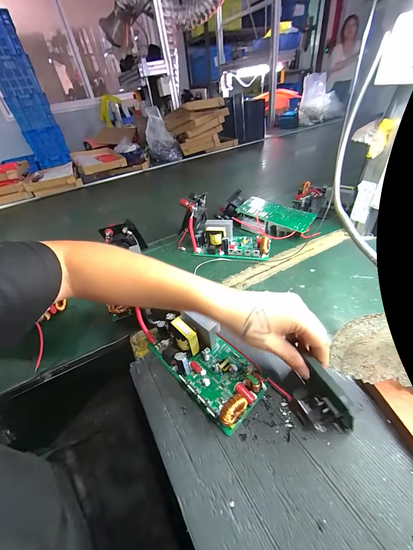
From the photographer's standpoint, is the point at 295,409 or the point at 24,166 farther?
the point at 24,166

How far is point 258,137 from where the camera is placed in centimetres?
157.1

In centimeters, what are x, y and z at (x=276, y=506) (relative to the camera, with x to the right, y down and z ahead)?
(7.1, 23.7, 23.7)

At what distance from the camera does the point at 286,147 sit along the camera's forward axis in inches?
52.71

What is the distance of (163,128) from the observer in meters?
1.330

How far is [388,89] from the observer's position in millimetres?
378

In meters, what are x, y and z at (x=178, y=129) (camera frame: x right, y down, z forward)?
(-0.154, -0.818, 1.300)

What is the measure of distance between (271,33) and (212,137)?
31.35 inches

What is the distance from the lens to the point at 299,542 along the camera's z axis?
21.8 cm

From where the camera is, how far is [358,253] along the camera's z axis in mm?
511

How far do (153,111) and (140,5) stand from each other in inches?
24.77

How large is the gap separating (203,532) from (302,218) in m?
0.597

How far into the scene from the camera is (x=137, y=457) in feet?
1.341

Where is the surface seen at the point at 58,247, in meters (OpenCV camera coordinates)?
(-0.189, -0.035, 0.297)

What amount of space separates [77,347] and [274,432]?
1.355 feet

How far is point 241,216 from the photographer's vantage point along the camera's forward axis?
2.048 feet

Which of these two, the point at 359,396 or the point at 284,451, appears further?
the point at 359,396

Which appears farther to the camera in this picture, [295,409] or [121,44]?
[121,44]

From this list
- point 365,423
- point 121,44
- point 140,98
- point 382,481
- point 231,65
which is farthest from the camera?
point 140,98

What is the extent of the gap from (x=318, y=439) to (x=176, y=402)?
0.182 metres

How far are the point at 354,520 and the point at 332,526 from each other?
0.073ft

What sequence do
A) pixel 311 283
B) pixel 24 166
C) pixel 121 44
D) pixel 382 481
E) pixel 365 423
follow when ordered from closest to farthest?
pixel 382 481
pixel 365 423
pixel 311 283
pixel 24 166
pixel 121 44

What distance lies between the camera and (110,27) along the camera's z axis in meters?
1.438
